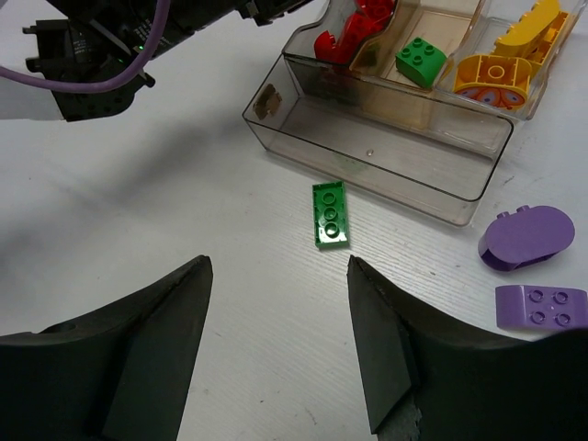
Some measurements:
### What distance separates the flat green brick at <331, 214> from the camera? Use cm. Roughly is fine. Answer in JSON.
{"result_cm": 35}

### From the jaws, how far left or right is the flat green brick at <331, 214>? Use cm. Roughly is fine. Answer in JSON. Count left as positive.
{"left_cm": -4}

